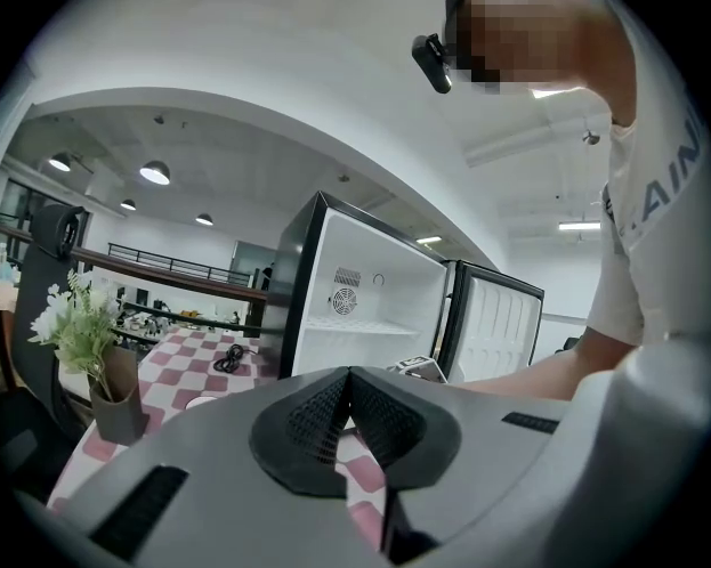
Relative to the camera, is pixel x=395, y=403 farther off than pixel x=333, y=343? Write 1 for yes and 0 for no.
0
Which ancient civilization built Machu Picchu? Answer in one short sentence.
Machu Picchu was built by the Inca.
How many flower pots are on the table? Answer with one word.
One
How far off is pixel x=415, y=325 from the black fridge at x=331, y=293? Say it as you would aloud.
eleven inches
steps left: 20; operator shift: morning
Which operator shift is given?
The morning shift
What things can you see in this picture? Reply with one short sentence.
I can see a mini fridge, a potted plant, a checked tablecloth, a black cable, an office chair, ceiling lights and a person in a white shirt.
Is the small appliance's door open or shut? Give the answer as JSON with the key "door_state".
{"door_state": "open"}
